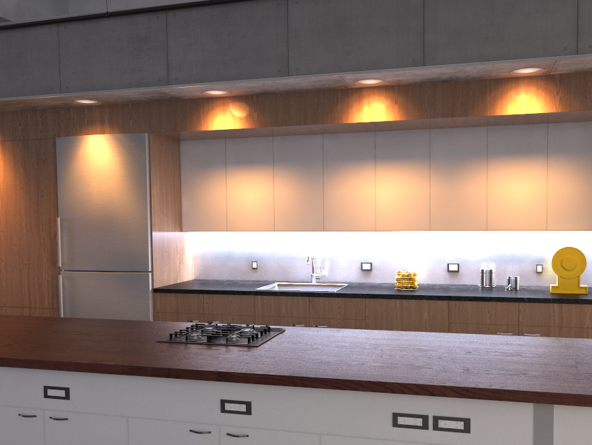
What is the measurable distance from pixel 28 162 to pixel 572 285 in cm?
502

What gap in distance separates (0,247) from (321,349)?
409 cm

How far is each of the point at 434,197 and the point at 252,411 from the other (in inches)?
116

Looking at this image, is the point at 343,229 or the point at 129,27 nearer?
the point at 129,27

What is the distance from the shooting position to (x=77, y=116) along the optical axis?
221 inches

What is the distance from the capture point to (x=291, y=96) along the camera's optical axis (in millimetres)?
4992

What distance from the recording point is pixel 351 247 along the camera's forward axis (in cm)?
565

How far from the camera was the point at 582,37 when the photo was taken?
3863 mm

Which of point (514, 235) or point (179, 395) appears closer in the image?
point (179, 395)

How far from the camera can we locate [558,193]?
4870 millimetres

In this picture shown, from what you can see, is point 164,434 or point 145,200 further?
point 145,200

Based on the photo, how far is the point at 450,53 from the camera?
4.12 metres

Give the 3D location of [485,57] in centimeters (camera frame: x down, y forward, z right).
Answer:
(-112, 405, 130)

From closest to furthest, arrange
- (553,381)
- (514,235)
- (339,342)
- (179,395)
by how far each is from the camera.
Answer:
1. (553,381)
2. (179,395)
3. (339,342)
4. (514,235)

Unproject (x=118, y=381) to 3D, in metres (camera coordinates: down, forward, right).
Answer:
(0.83, 3.08, -0.92)

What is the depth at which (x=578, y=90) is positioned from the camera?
432 centimetres

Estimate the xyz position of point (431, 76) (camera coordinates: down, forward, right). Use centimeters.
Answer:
(-109, 443, 102)

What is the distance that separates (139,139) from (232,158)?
34.5 inches

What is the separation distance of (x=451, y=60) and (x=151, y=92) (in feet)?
7.94

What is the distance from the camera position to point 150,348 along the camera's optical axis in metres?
3.30

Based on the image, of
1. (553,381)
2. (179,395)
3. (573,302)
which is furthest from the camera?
(573,302)

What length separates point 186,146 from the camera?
5895mm

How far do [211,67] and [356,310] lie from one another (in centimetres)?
225
